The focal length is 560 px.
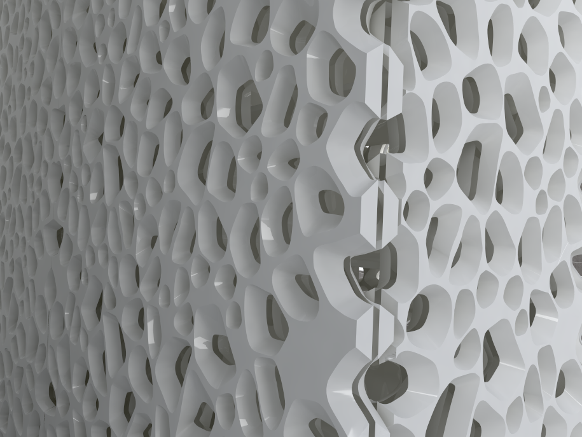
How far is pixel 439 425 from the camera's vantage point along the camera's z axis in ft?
5.00

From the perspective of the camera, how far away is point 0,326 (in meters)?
3.53

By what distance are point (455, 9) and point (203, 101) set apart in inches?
34.4

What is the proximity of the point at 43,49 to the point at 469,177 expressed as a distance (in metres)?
2.43

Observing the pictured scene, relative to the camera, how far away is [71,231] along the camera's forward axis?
8.36ft

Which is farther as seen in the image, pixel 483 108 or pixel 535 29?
pixel 535 29

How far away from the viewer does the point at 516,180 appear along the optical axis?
160 centimetres

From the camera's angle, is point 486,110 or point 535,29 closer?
point 486,110

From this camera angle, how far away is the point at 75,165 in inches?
99.8

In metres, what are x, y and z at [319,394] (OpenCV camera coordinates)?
(0.06, 0.39, 1.25)

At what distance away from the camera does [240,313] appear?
157cm

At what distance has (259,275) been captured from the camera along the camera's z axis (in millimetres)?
1434

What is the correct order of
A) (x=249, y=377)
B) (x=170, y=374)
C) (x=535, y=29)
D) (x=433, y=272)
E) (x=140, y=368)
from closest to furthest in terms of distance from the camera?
(x=433, y=272)
(x=249, y=377)
(x=535, y=29)
(x=170, y=374)
(x=140, y=368)

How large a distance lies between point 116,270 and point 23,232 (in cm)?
122

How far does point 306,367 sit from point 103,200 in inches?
51.6

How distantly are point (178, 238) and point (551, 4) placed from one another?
136cm

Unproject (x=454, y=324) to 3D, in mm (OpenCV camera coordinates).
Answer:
(423, 273, 1454)

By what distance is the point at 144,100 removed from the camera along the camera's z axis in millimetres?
2092

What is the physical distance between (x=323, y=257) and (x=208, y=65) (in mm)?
757

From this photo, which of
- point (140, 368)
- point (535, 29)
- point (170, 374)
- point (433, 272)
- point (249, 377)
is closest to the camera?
point (433, 272)

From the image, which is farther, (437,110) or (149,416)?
(149,416)

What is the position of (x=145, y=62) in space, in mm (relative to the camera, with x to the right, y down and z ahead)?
(-526, -565, 2043)

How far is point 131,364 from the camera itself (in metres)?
2.02
